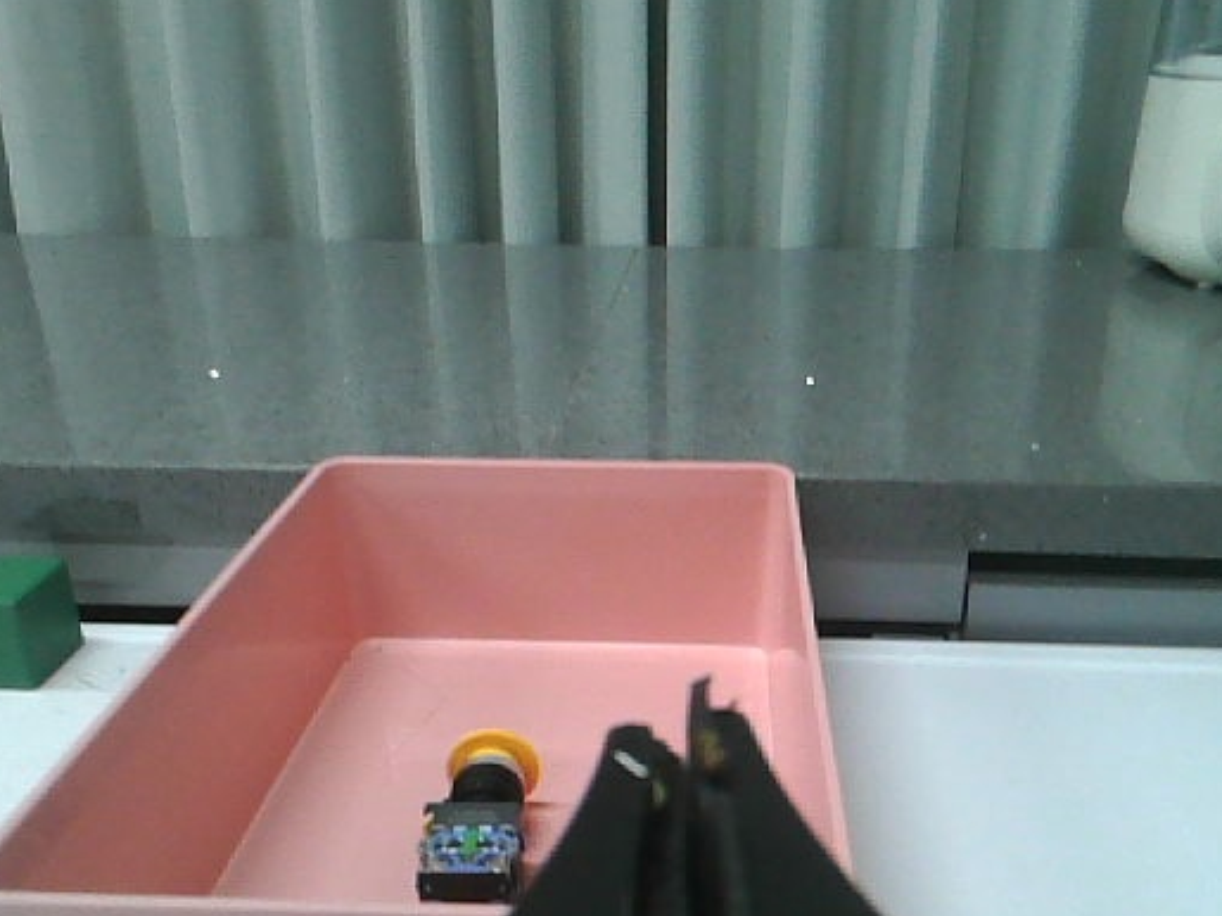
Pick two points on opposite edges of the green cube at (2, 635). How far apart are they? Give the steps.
Physical size ≈ 6.7 cm
Opposite edges: (2, 556), (2, 687)
Size in the image = 687 - 556 = 131 px
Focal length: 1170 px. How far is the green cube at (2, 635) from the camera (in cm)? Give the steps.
Distance from the camera = focal length × physical size / size in the image = 1170 × 6.7 / 131 = 59.8 cm
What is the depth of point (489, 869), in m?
0.418
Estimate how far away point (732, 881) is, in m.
0.083
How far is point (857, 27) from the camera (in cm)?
112.2
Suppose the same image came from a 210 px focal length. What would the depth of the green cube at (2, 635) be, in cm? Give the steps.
Distance from the camera = focal length × physical size / size in the image = 210 × 6.7 / 131 = 10.7 cm
